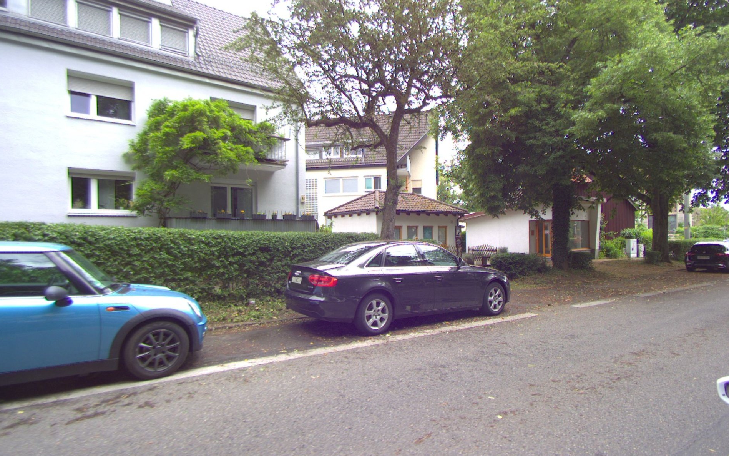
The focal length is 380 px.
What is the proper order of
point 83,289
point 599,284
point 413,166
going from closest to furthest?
point 83,289
point 599,284
point 413,166

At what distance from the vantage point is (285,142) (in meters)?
15.7

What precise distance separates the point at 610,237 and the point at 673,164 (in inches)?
730

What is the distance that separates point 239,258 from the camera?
7.37 metres

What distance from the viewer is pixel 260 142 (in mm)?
14096

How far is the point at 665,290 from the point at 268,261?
1051 centimetres

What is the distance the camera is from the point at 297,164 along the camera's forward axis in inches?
631

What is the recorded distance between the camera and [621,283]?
11544 millimetres

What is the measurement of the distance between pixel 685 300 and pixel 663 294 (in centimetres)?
74

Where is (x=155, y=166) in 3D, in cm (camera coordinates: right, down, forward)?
(-694, -198, 1267)

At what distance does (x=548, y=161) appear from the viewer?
41.9 feet

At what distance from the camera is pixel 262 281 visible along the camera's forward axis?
7828 mm

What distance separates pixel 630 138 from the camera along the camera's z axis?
11584 millimetres

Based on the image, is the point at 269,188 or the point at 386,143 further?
the point at 269,188

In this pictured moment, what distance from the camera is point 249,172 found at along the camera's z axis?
14834 millimetres

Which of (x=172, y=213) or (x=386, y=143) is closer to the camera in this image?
(x=386, y=143)

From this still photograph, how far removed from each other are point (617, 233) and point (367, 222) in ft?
69.5

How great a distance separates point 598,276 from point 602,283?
2245 mm

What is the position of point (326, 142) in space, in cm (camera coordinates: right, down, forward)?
(-122, -266, 1227)

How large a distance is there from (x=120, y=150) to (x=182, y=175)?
287 centimetres

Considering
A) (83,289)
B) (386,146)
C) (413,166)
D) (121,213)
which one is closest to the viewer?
(83,289)

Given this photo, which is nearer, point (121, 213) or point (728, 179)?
point (121, 213)

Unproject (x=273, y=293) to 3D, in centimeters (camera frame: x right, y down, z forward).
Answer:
(-188, 130, 777)
